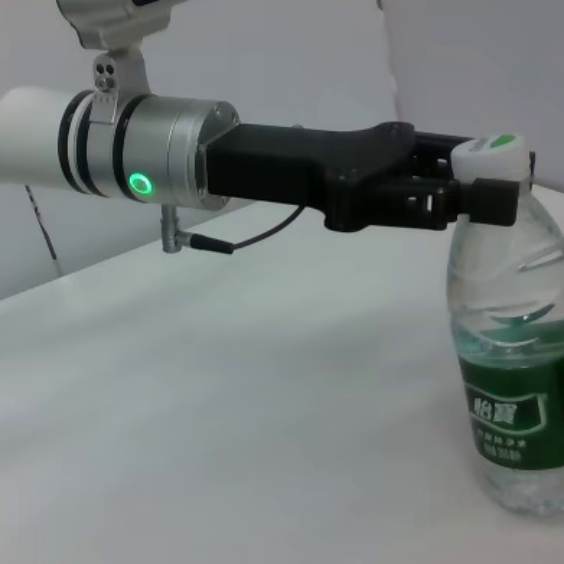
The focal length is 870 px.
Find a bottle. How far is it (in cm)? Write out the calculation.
Pixel: (520, 326)
Edges: (491, 138), (548, 516)
Apparent span = sqrt((548 - 491)^2 + (516 - 138)^2) = 382 px
True span ≈ 18.1 cm
Depth = focal length * true span / apparent span = 870 * 18.1 / 382 = 41.2 cm
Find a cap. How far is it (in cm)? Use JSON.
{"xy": [501, 156], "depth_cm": 36.9}
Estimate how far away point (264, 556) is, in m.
0.454
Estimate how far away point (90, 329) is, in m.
0.766
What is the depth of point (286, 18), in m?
0.893
